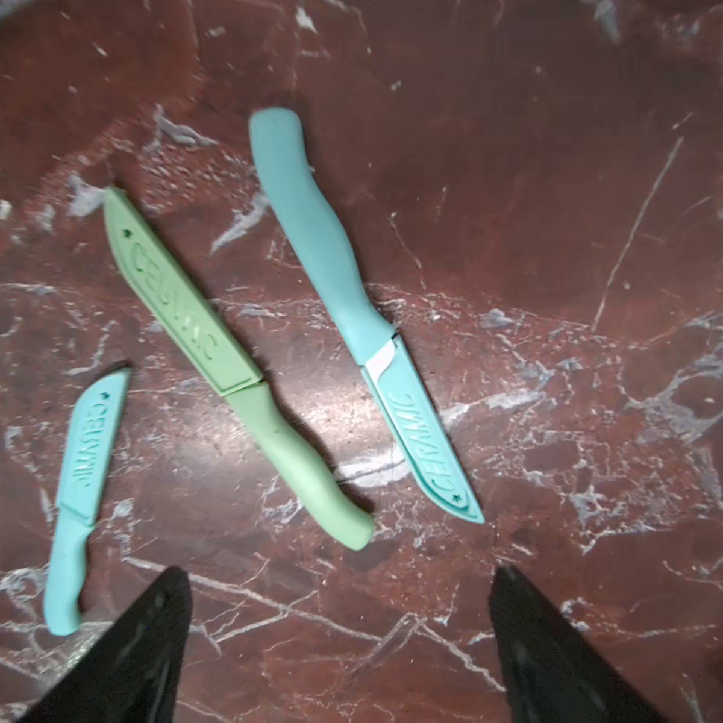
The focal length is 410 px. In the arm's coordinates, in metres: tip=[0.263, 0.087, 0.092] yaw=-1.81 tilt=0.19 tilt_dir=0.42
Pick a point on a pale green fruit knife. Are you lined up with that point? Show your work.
Pale green fruit knife: at (193, 325)
Going straight down, the gripper lands at: (363, 418)
Offset right in the picture ≈ -0.069 m
Offset up in the picture ≈ 0.038 m
Picture right, in the arm's axes = (cos(yaw), sin(yaw)) = (cos(-1.81), sin(-1.81)) = (-0.237, -0.972)
Picture up, in the arm's axes = (-sin(yaw), cos(yaw)) = (0.972, -0.237)
Move = offset right × picture right + offset up × picture up = -0.069 × (-0.237, -0.972) + 0.038 × (0.972, -0.237) = (0.053, 0.058) m
Goal = tip + move = (0.263, 0.087) + (0.053, 0.058) = (0.316, 0.145) m
Length of the move = √(0.053² + 0.058²) = 0.079 m
Lined up (within 0.02 m)? 0.079 ≥ 0.02, so no
